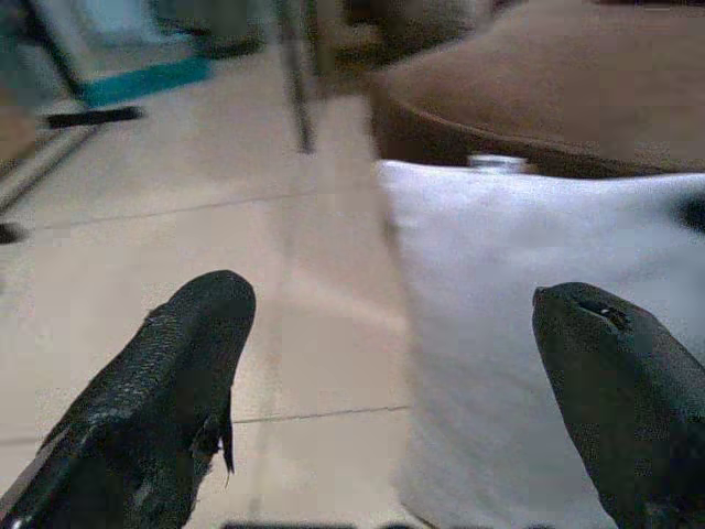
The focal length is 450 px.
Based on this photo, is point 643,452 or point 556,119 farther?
point 556,119

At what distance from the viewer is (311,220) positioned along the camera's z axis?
0.923 m

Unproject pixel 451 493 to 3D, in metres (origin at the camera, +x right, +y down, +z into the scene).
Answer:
(0.091, 0.230, 0.449)

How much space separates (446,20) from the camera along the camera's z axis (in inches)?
20.44

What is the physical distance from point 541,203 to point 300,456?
0.446 metres

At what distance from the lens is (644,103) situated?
14.58 inches

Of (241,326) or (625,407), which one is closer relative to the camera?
(625,407)

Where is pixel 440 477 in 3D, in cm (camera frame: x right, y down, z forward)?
(8.1, 21.6, 45.3)

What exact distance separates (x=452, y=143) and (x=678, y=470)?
43.3 centimetres

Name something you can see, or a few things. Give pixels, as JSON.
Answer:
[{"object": "pillow", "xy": [528, 332]}]

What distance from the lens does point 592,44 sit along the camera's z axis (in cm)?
43.3

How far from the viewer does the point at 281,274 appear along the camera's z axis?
0.823 meters

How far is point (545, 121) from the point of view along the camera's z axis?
0.399 m

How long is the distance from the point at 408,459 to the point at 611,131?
1.394 feet

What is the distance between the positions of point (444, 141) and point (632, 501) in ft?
1.428

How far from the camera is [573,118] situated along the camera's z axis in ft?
1.276

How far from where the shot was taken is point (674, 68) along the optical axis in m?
0.379

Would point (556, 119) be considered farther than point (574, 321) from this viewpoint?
Yes
